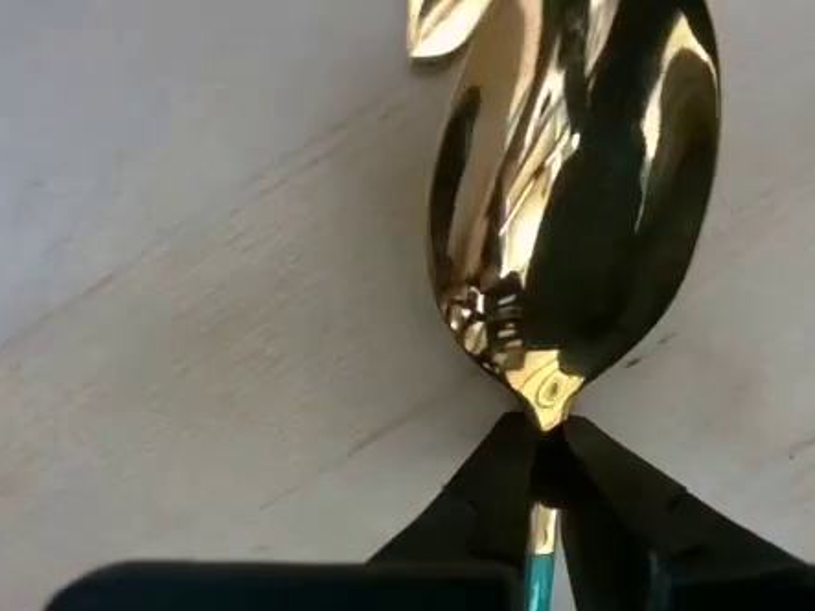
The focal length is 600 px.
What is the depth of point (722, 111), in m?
0.092
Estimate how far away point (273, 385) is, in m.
0.099
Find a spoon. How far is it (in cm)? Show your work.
Pixel: (573, 173)
Edges: (429, 217), (701, 217)
Size in the image = 701 - 429 = 272 px
Real size ~ 4.1 cm
Depth = focal length * real size / size in the image = 600 * 4.1 / 272 = 9.0 cm
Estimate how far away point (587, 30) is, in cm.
7.9
